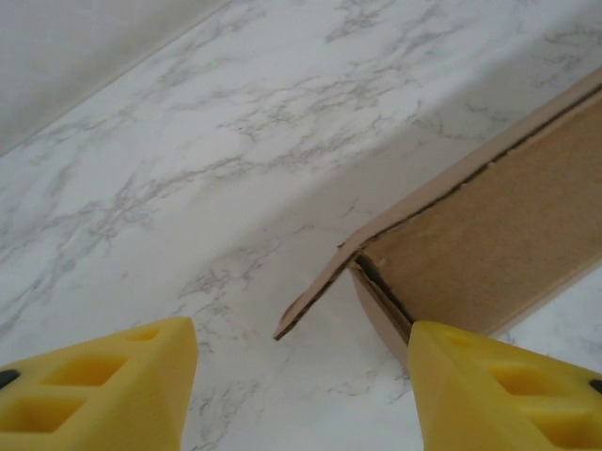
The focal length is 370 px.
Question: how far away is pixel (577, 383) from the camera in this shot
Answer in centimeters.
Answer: Depth: 6.2 centimeters.

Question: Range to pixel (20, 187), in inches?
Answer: 17.5 inches or so.

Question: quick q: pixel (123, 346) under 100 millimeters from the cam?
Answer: yes

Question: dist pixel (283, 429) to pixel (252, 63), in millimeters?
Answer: 376 millimeters or so.

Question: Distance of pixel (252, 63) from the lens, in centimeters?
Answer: 42.8 centimeters, roughly.

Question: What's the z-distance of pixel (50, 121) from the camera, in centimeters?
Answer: It's roughly 48.7 centimeters from the lens.

